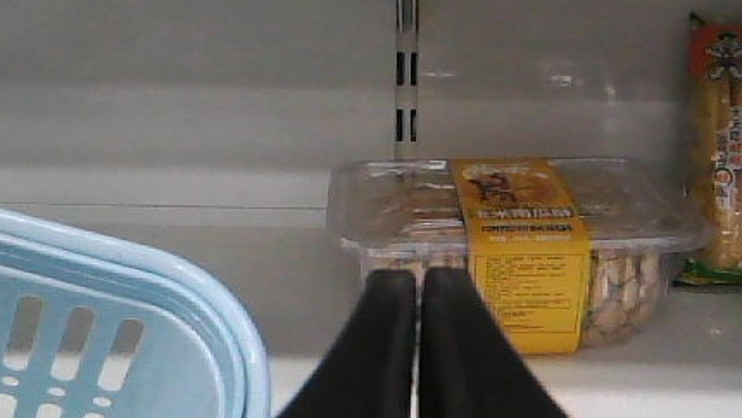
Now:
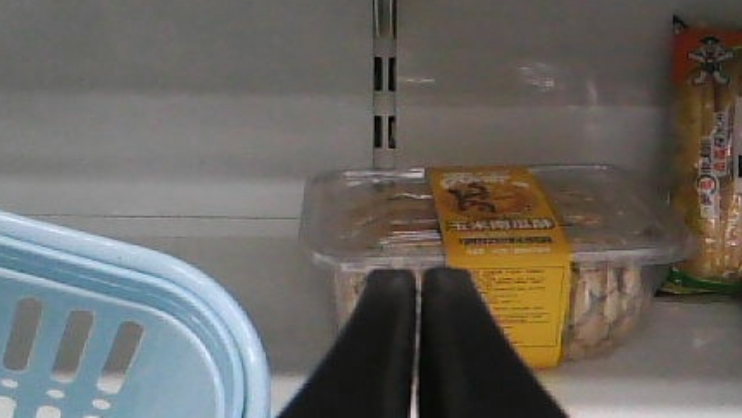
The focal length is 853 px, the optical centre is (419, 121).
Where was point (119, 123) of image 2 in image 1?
[150, 115]
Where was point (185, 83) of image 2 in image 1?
[213, 77]
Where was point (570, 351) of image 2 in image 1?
[588, 337]
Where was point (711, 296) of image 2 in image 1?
[727, 286]
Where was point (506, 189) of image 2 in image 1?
[526, 179]
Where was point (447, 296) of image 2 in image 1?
on the gripper
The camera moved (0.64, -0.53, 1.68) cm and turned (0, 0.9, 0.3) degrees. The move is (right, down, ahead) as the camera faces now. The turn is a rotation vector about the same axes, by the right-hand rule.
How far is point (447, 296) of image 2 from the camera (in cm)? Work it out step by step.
Match in image 1: it moves with the camera, so can't triangulate
Estimated depth ≈ 10.6 cm
